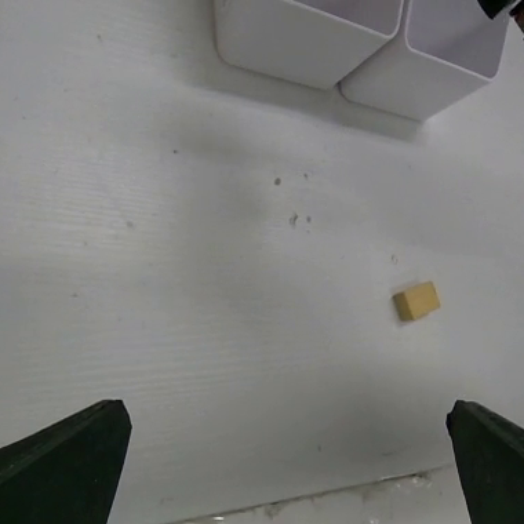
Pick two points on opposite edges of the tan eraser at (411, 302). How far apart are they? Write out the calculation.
Real size ≈ 3.5 cm
Edges: (394, 308), (437, 295)
Apparent size = √((437 − 394)² + (308 − 295)²) = 45 px
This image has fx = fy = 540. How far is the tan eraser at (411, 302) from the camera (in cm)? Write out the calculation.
Distance from the camera = focal length × real size ÷ apparent size = 540 × 3.5 ÷ 45 = 42.0 cm
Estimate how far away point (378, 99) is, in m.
0.402
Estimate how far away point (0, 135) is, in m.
0.272
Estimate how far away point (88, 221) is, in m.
0.290
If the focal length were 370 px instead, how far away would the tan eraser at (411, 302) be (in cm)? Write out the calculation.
Distance from the camera = focal length × real size ÷ apparent size = 370 × 3.5 ÷ 45 = 28.8 cm
